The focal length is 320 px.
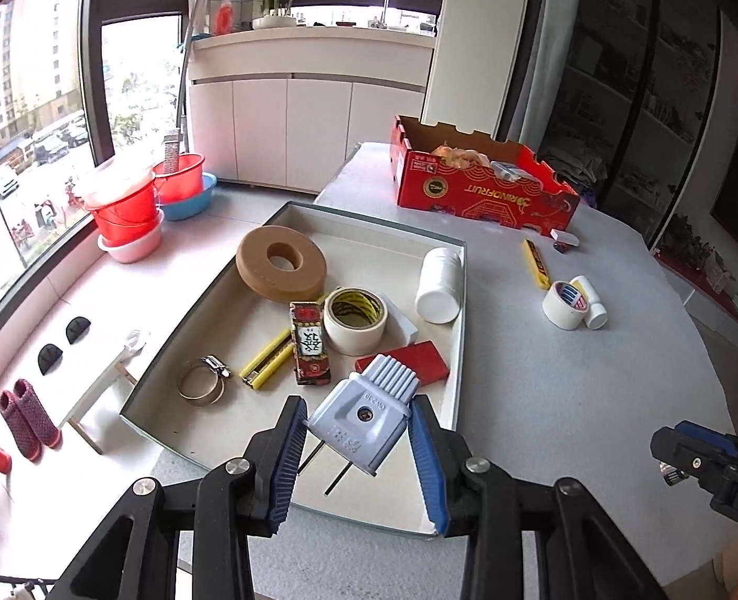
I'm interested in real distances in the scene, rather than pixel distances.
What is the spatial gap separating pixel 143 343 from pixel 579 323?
108.3cm

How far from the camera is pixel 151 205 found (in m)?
1.061

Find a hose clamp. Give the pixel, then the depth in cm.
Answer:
[201, 383], 21.0 cm

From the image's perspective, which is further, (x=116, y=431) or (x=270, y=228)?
(x=116, y=431)

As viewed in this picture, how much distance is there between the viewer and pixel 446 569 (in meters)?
0.143

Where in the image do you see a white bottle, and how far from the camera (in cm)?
(439, 284), 26.8 cm

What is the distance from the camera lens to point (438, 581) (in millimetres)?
137

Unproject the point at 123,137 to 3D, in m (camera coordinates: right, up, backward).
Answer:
(-1.214, 0.852, -1.107)

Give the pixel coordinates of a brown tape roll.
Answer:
[281,263]

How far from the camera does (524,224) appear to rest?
461mm

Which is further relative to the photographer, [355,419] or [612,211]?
[612,211]

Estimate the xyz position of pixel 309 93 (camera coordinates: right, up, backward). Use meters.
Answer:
(-0.238, 0.866, -1.128)

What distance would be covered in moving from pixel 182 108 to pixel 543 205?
5.060ft

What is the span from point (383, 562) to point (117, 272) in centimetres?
139.7

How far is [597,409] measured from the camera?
0.242 metres

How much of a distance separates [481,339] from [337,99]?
122.1 centimetres

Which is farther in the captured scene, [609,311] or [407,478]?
[609,311]

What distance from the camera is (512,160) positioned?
0.607 metres

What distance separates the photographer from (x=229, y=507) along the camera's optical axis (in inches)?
2.21

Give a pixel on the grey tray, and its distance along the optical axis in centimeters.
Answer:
(456, 386), 20.8 centimeters

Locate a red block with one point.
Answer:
(406, 362)

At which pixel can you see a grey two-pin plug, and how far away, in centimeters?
(362,420), 10.8 centimeters

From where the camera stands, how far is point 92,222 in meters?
0.991
